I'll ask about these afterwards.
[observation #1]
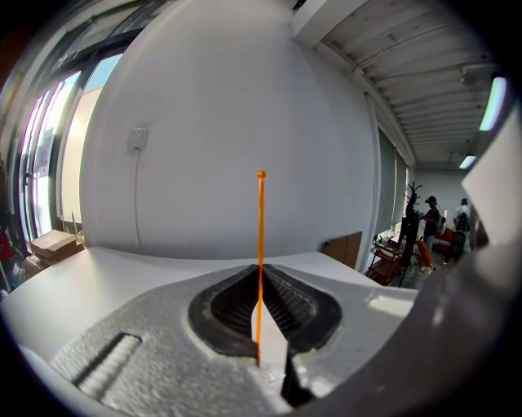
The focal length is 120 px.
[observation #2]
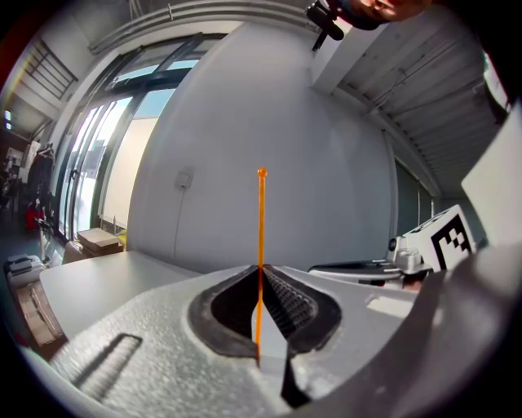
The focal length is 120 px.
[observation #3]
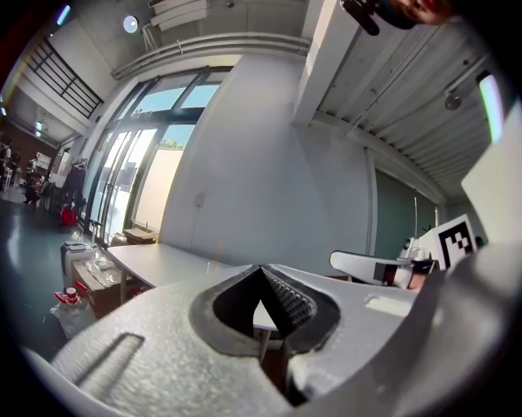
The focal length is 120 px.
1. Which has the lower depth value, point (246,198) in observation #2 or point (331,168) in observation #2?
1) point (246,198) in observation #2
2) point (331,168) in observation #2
1
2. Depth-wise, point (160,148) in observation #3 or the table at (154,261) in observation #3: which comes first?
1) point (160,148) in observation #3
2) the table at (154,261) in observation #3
2
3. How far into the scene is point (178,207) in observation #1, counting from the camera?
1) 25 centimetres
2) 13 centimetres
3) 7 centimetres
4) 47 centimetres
4
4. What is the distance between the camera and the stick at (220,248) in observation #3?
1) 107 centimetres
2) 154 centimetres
1
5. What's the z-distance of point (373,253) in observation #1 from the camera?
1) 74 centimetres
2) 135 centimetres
2
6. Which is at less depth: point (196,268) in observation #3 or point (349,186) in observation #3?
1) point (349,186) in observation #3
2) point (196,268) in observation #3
2
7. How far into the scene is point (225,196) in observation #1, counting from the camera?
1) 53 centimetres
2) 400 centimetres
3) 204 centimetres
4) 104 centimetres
1
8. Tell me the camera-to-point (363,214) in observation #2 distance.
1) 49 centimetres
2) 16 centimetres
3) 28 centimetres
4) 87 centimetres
4
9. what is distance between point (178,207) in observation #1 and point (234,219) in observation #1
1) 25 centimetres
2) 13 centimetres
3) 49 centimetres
1
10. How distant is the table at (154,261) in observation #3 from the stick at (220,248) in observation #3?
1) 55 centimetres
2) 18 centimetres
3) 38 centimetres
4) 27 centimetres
1
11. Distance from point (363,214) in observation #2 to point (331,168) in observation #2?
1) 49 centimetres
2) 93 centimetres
1
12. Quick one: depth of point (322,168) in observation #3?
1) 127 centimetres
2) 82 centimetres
1
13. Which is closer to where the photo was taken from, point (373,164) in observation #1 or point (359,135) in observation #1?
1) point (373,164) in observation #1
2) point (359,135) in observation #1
2
